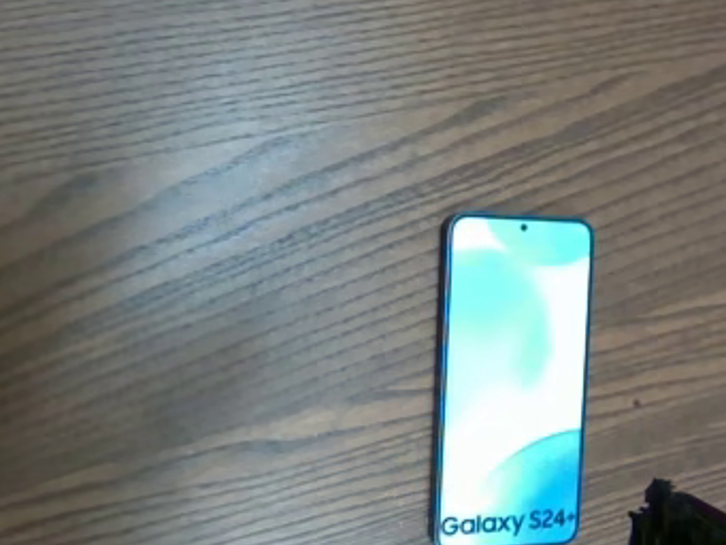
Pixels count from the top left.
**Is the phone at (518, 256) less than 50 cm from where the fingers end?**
yes

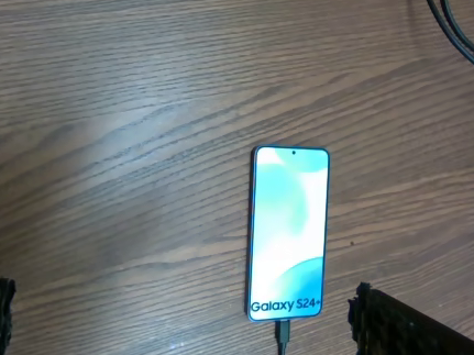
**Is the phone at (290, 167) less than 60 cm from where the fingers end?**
yes

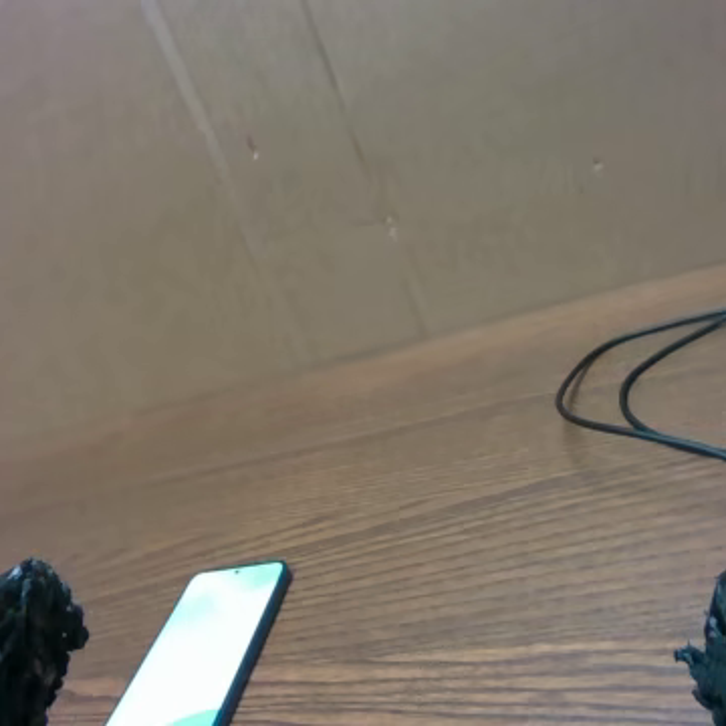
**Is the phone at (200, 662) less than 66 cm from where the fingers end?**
yes

